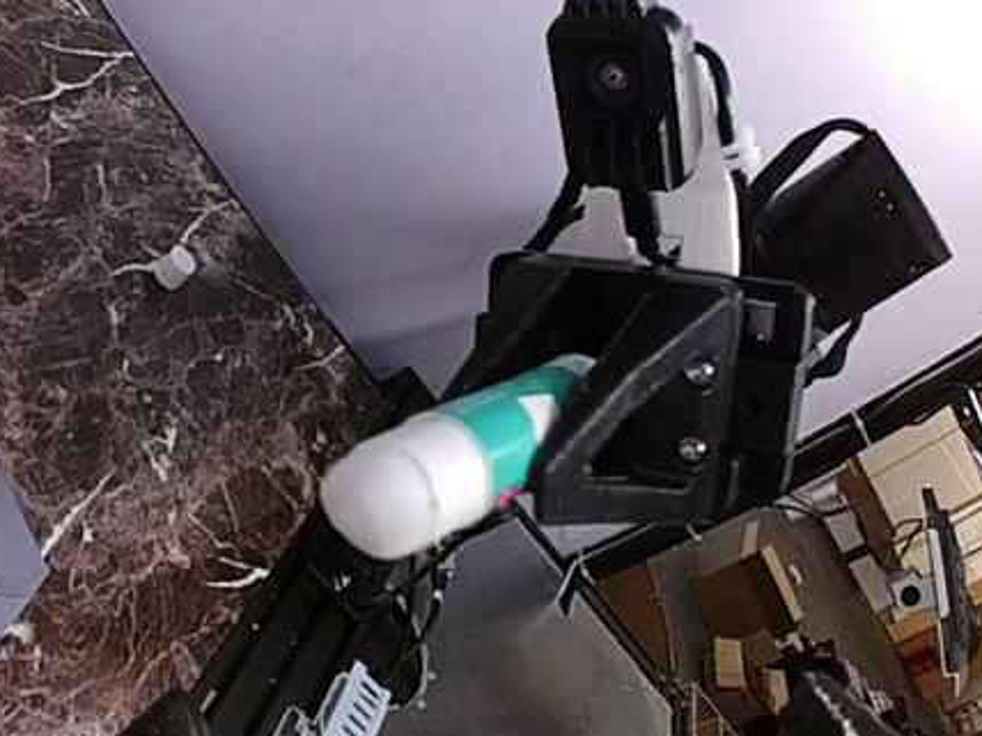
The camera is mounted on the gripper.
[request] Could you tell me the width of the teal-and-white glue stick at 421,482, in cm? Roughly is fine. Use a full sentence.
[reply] Width-wise, the teal-and-white glue stick at 421,482 comes in at 2 cm.
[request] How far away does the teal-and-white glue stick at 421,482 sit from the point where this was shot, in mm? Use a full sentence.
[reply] From the lens, the teal-and-white glue stick at 421,482 is about 127 mm away.
